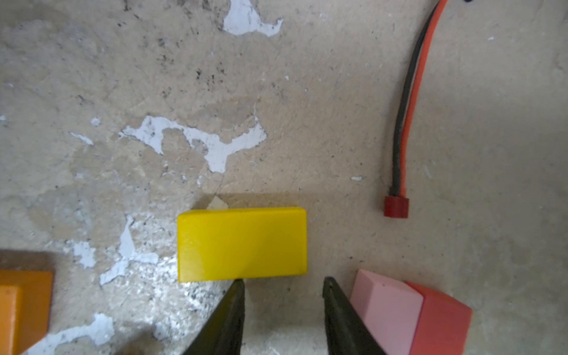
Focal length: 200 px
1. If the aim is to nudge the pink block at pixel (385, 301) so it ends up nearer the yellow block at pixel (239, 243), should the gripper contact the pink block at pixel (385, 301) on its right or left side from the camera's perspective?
right
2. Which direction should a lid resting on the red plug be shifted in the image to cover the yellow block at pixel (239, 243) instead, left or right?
left
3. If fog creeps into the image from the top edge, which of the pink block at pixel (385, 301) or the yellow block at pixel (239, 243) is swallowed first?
the yellow block
